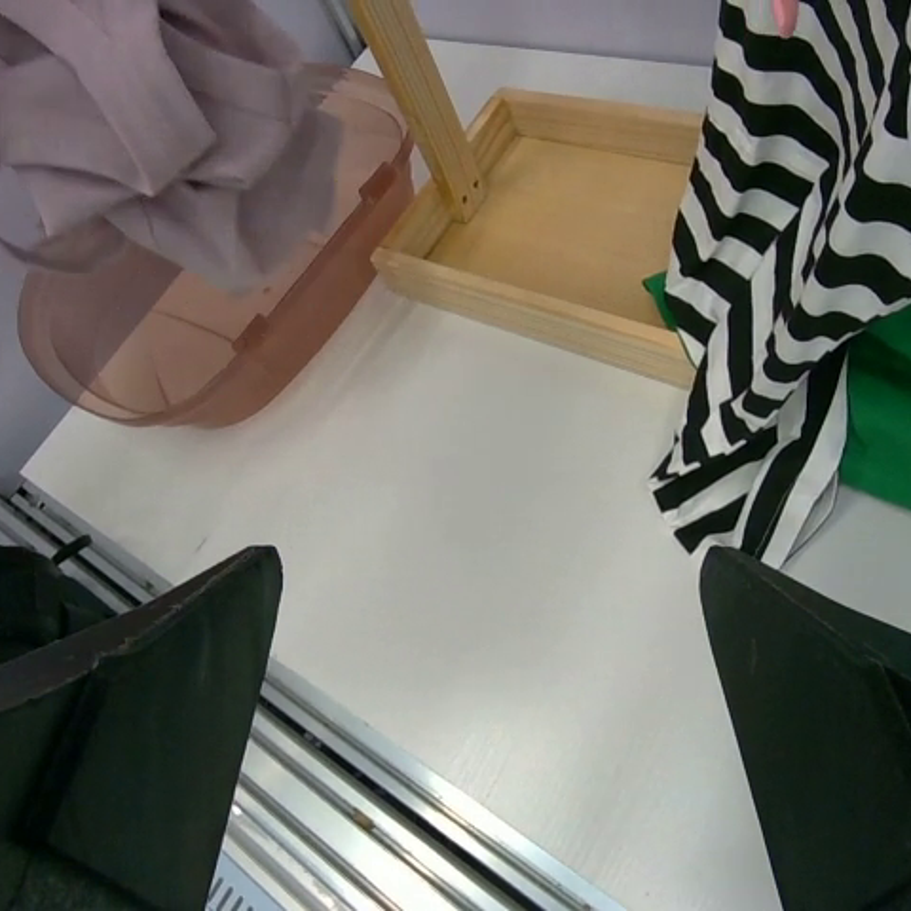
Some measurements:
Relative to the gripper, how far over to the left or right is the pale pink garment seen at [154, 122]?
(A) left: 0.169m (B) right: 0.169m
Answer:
A
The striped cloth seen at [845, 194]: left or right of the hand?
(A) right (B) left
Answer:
A
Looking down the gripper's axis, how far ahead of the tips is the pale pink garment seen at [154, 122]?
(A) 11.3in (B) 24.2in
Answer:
A
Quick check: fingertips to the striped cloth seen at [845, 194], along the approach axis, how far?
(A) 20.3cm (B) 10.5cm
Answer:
A
